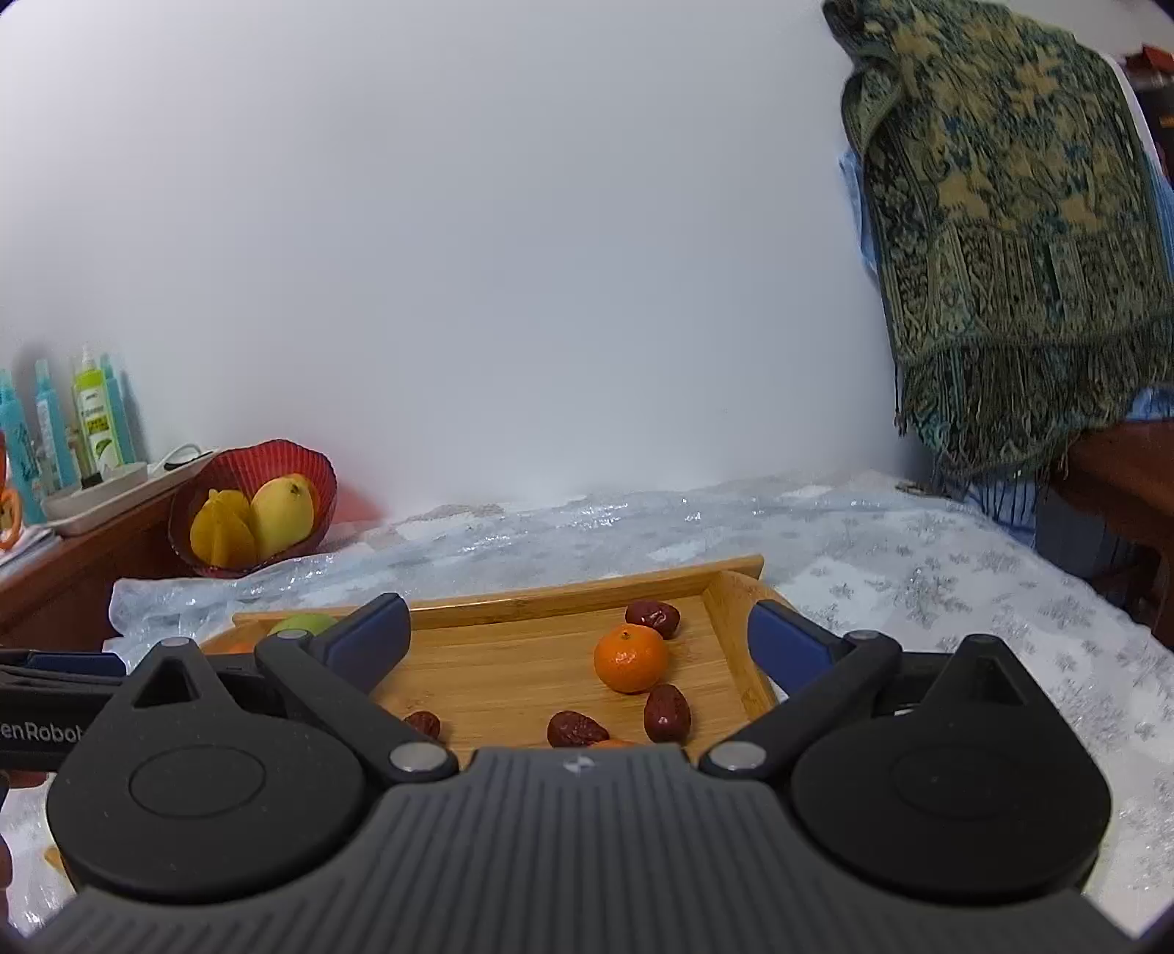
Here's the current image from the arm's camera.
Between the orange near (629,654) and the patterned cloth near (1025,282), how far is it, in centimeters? ~64.3 centimeters
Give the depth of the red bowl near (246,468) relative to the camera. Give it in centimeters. I'd estimate 61.4 centimeters.
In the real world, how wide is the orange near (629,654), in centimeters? I'd say 3.7 centimeters.
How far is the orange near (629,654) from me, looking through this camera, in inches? Its depth is about 9.9 inches.
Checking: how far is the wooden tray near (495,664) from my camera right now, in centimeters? The depth is 29.5 centimeters.
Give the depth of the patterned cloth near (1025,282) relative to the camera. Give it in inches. Estimated at 18.5 inches.
